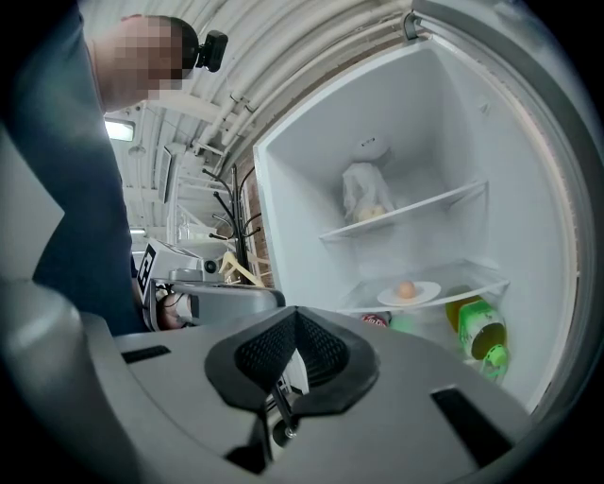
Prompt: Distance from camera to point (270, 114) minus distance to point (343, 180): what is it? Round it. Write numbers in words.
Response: Seventy-nine centimetres.

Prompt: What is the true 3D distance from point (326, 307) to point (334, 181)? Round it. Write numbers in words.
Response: Forty centimetres.

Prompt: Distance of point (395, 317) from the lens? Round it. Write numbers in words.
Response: Forty-three centimetres.

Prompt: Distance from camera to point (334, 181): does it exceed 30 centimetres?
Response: Yep.

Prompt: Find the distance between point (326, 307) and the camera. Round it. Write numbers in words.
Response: Thirty-three centimetres.

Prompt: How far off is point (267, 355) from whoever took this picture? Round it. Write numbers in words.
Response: Seven centimetres.

